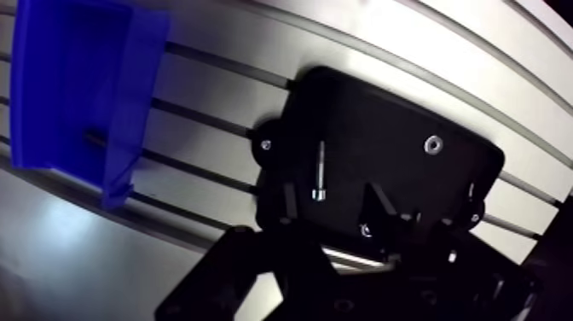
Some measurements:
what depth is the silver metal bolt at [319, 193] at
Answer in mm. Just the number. 271
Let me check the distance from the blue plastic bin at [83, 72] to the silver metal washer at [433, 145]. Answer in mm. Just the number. 316
